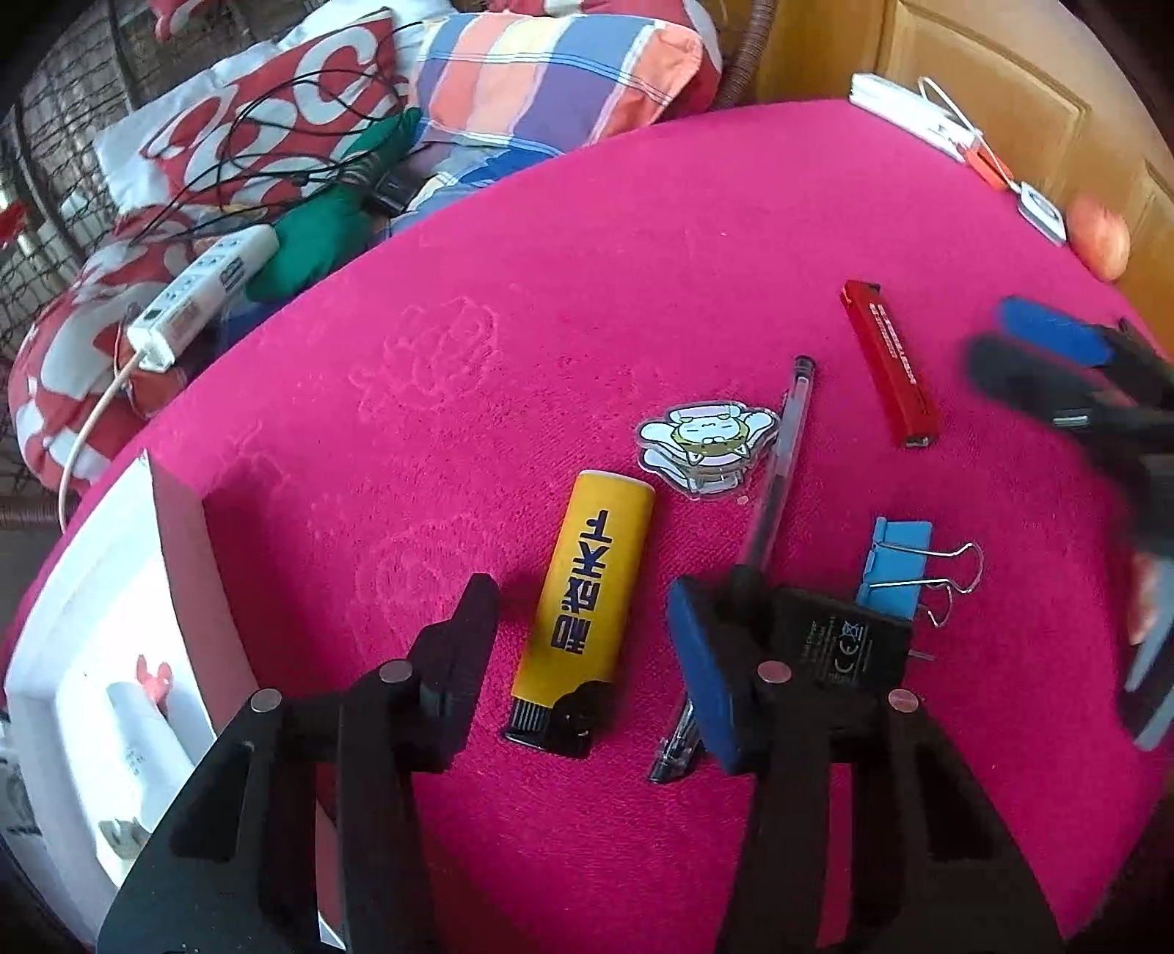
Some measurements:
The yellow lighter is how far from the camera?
About 11.0 cm
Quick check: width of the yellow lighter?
About 2.3 cm
